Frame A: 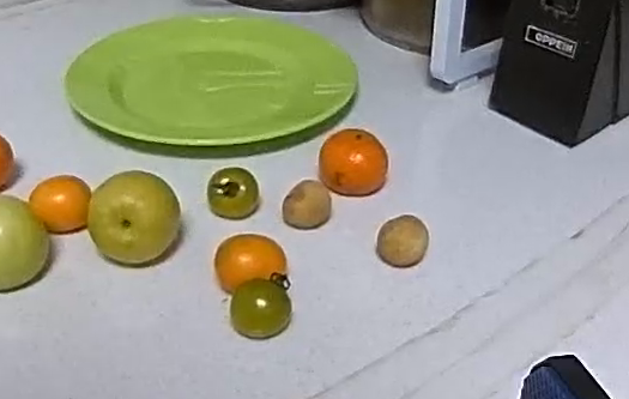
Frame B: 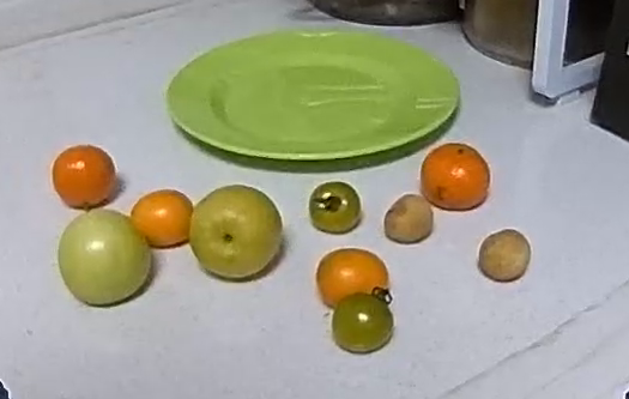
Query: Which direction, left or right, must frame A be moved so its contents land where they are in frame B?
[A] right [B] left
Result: [A] right
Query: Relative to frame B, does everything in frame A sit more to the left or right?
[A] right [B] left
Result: [B] left
